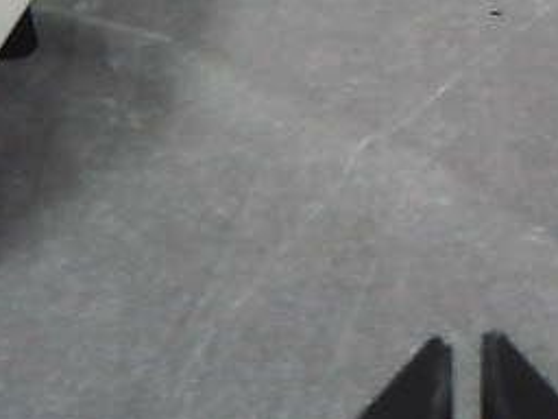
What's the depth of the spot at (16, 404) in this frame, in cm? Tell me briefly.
Along the camera's viewing axis, the spot at (16, 404) is 28.3 cm out.
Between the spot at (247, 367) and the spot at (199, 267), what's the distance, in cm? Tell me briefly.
The 3D distance between the spot at (247, 367) and the spot at (199, 267) comes to 4.6 cm.
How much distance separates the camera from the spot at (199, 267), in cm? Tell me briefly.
Measured from the camera, the spot at (199, 267) is 31.9 cm away.
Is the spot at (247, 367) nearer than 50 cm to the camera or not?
yes
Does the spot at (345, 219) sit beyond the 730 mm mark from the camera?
no
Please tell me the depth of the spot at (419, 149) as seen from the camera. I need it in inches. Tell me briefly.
Along the camera's viewing axis, the spot at (419, 149) is 14.2 in out.
